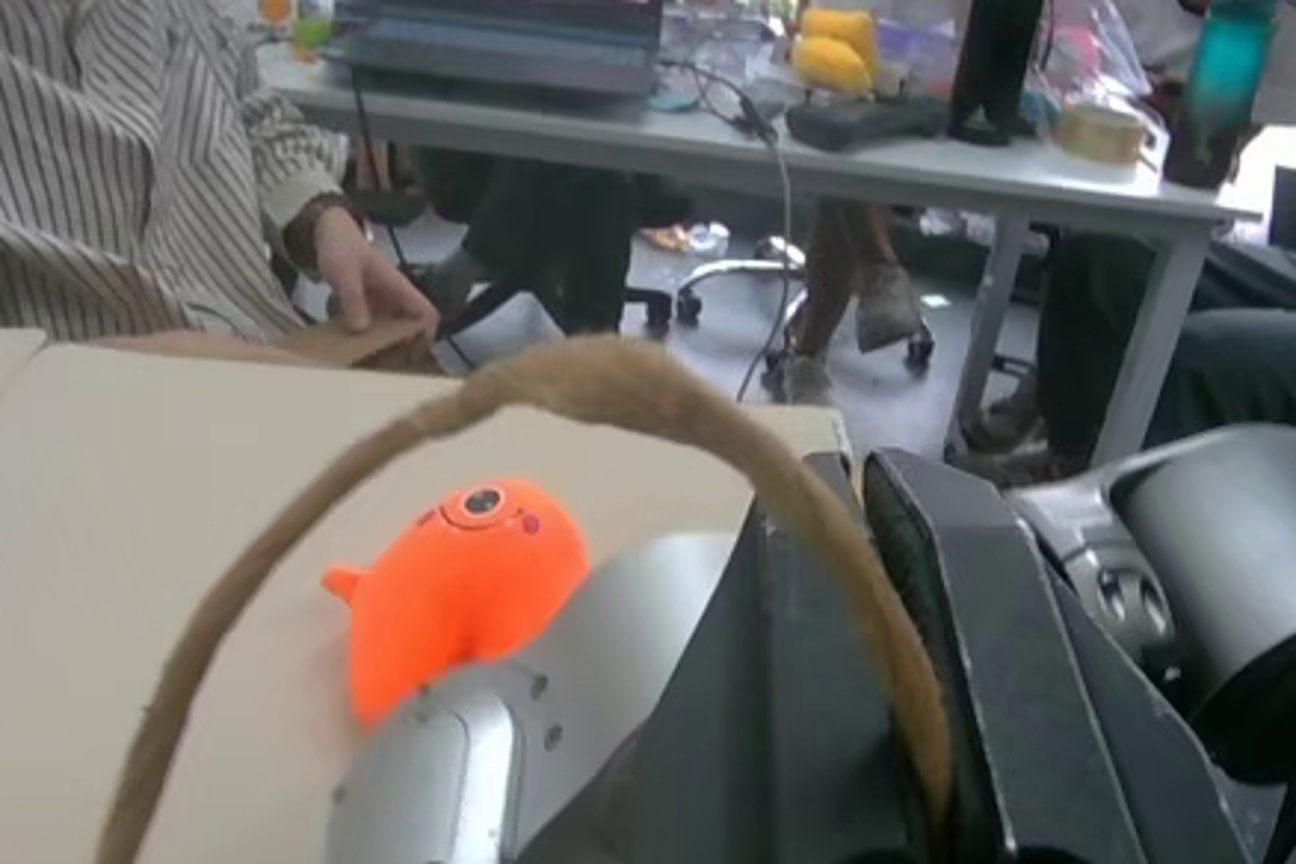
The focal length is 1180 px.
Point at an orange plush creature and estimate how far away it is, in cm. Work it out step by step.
Position in the image: (477, 575)
Opposite edges: (349, 643), (574, 525)
Apparent span = sqrt((574 - 349)^2 + (643 - 525)^2) = 254 px
Physical span ≈ 9.3 cm
Depth = focal length * physical span / apparent span = 1180 * 9.3 / 254 = 43.2 cm
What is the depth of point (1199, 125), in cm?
118.5
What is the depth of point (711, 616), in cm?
7.5
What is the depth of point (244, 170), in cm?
104.9
